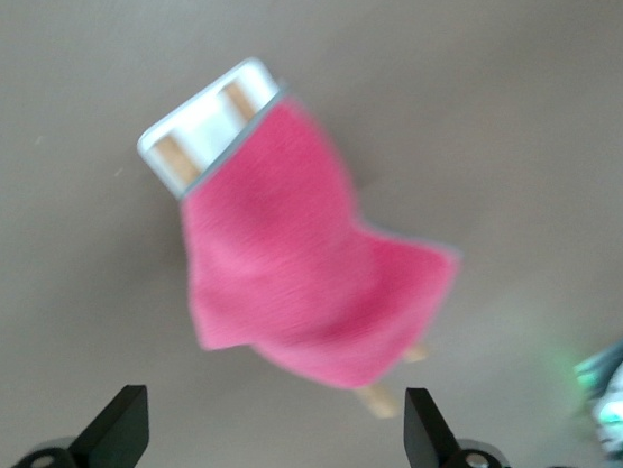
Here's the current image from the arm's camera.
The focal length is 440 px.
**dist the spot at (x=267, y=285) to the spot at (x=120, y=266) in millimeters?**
159

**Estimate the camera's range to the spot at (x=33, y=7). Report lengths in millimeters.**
272

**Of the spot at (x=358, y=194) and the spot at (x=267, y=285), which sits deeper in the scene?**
spot at (x=358, y=194)

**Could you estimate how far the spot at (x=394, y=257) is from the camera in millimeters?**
289

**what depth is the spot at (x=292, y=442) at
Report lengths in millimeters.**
464

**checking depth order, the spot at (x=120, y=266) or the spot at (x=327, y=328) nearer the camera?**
spot at (x=327, y=328)

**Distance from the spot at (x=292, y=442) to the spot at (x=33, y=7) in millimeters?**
444

